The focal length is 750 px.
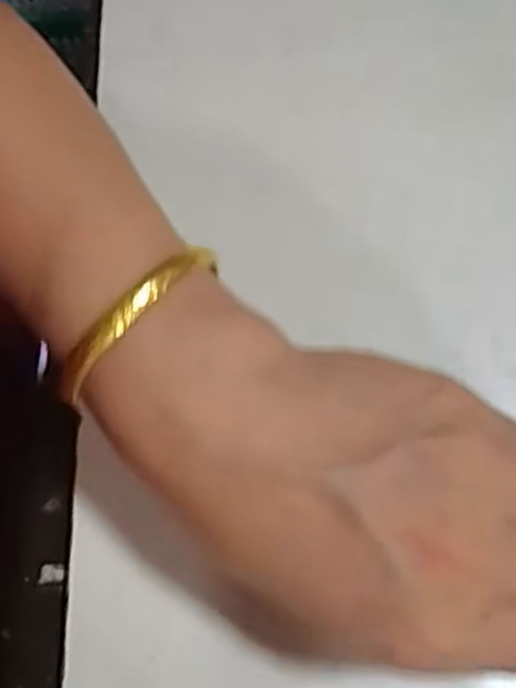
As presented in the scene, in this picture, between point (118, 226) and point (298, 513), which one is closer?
point (298, 513)

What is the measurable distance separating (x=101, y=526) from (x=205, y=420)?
0.298 feet

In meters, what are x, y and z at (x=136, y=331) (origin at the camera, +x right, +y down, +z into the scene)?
(-0.034, -0.004, 0.212)

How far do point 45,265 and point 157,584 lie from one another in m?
0.117

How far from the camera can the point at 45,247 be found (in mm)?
226

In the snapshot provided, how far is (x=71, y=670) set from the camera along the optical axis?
0.866 feet

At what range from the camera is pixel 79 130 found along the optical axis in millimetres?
244

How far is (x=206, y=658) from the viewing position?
0.263 m

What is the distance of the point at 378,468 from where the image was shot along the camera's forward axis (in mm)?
203

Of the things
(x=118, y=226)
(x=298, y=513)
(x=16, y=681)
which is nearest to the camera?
(x=298, y=513)

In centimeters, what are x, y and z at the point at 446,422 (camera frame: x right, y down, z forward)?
(5.2, 2.0, 20.9)

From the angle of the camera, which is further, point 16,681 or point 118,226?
point 16,681

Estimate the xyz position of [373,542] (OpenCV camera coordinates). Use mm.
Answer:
(30, 49, 200)

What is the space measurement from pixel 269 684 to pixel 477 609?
0.291ft

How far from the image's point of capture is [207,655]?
0.263 meters

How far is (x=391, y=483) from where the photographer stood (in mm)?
202

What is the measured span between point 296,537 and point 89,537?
0.099 m

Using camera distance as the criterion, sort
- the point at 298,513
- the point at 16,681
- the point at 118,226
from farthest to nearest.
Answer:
the point at 16,681 → the point at 118,226 → the point at 298,513

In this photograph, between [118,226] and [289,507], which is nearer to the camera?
[289,507]

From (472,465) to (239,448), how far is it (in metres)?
0.063

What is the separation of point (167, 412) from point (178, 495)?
0.024 metres

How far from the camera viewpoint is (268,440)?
0.206 m

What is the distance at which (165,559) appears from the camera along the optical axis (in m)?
0.277
